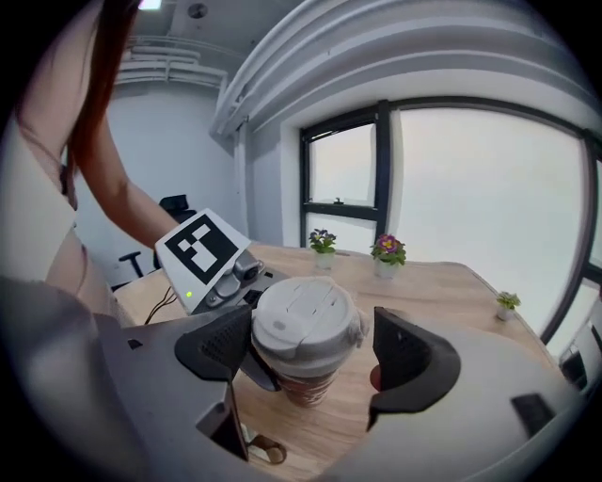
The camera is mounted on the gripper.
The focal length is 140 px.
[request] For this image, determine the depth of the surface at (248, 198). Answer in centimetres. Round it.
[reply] 185 centimetres
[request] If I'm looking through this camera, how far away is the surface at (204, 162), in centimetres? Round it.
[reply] 158 centimetres
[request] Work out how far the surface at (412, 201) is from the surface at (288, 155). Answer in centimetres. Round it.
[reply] 125 centimetres
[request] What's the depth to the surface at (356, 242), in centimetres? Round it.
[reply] 129 centimetres
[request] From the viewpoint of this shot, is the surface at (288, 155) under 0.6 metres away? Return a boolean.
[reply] False
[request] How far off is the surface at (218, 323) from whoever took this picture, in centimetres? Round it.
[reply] 5 centimetres
